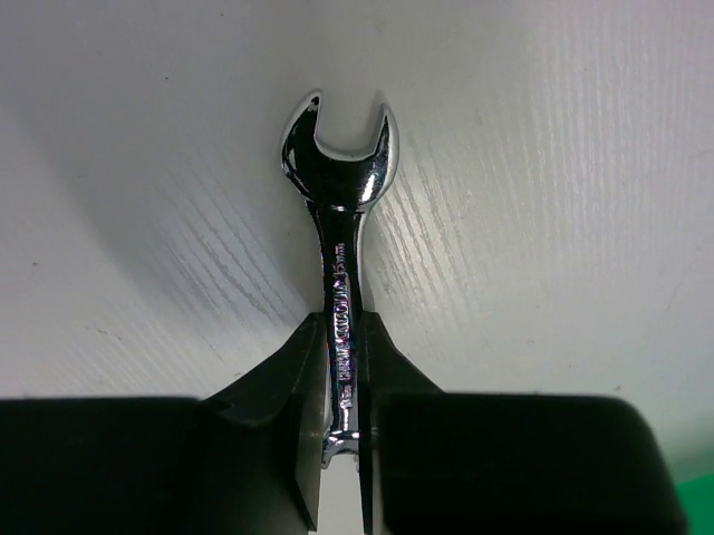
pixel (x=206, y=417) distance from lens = 4.0cm
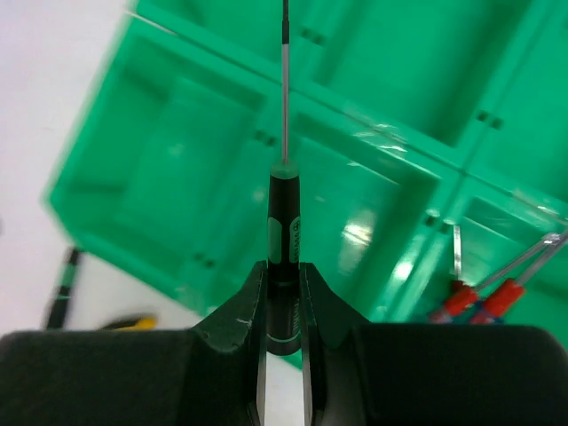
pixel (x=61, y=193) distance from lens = 24.0cm
